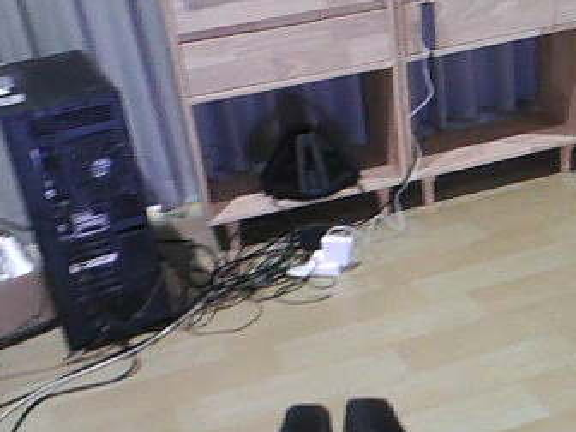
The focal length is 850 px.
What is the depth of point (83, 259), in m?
1.902
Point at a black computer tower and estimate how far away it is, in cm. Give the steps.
Pixel: (60, 112)
Endpoints: (29, 212), (140, 178)
Apparent size = sqrt((140 - 29)^2 + (212 - 178)^2) = 116 px
Actual size ≈ 24.3 cm
Depth = focal length * actual size / apparent size = 850 * 24.3 / 116 = 178.1 cm
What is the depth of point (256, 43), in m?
2.145
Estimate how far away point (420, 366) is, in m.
1.779
